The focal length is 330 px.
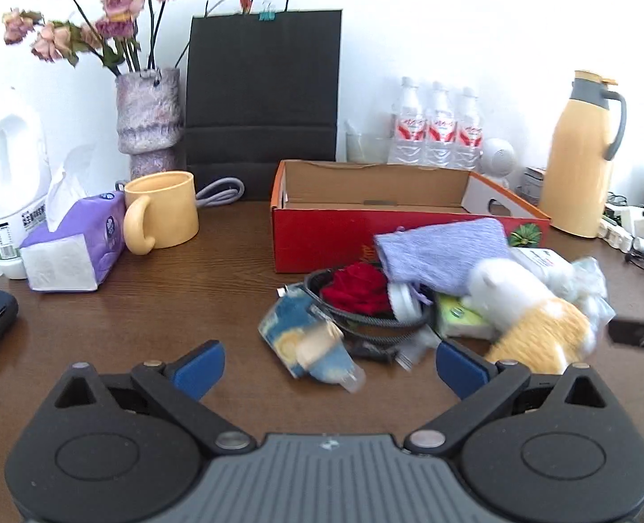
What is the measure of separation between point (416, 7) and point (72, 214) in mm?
668

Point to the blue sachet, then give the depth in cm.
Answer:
[297,339], 22.8 cm

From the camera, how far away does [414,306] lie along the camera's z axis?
0.832 ft

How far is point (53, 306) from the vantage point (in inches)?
10.40

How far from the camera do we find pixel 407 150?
0.582 meters

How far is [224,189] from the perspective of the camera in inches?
20.28

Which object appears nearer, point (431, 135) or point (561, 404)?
point (561, 404)

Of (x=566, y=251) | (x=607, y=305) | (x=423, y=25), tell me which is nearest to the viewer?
(x=607, y=305)

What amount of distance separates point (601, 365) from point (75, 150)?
1.901 feet

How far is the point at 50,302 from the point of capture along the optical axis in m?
0.270

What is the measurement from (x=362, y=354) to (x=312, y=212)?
14.0 centimetres

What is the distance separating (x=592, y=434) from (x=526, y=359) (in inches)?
5.65

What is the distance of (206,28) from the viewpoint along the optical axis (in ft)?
1.390

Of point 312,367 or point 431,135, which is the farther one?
point 431,135

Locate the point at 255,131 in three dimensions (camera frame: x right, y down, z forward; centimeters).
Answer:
(-10.9, -21.2, 50.7)

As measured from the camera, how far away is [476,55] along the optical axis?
536 millimetres

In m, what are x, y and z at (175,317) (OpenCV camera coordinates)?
(-0.130, 0.050, 0.272)

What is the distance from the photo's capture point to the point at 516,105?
0.582 m
